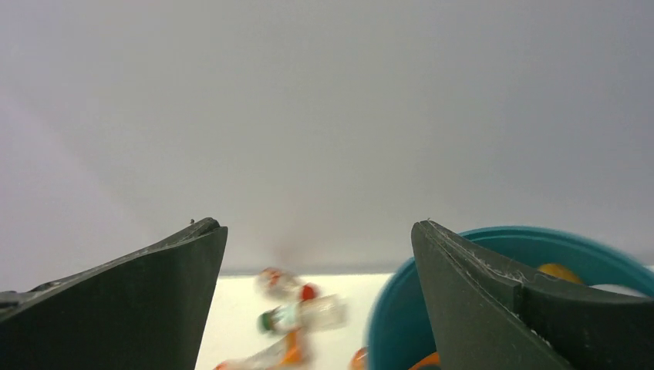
In three-dimensional space, how far apart are the surface at (100, 16) and the surface at (205, 351), in centimetres? Use a full sentence. Taking depth into account, the surface at (100, 16) and the surface at (205, 351) are 68.1 cm apart.
Please report the distance between the lens and the surface at (578, 55). [centimetres] Use a full sentence. The estimated depth of the surface at (578, 55) from the camera is 38.0 cm.
Is the surface at (268, 175) nearer the camera than the surface at (176, 190), or is it the reverse? Use a full sentence. Comparing the surface at (268, 175) and the surface at (176, 190), the smaller distance from the camera belongs to the surface at (268, 175).
Looking at this photo, what's the depth of the surface at (205, 351), in centimetres? Use a full sentence. Looking through the camera, the surface at (205, 351) is about 73.7 cm away.
Please identify which of the surface at (255, 87) and the surface at (326, 294) is nearest the camera. Use a full sentence. In this photo, of the surface at (255, 87) and the surface at (326, 294), the one closer to the camera is the surface at (255, 87).
40 cm: is the surface at (100, 16) farther than that from the camera? Reply YES or NO. YES
